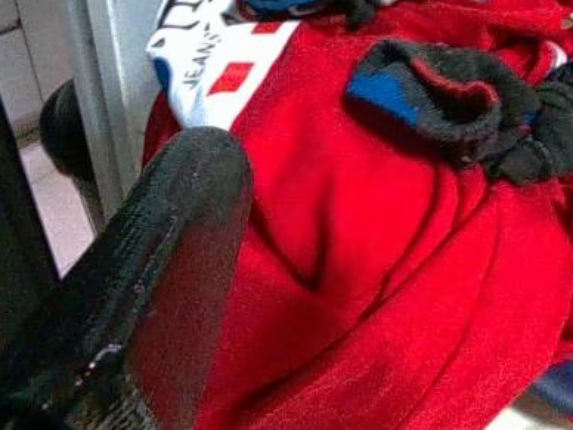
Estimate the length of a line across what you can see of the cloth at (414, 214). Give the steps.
True span ≈ 18.4 cm
Edge pixels: (307, 21), (516, 397)
Span in pixels = √((516 − 307)² + (397 − 21)²) = 430 px
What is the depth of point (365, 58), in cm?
24.7
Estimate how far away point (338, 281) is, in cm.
20.2
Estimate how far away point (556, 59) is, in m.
0.327
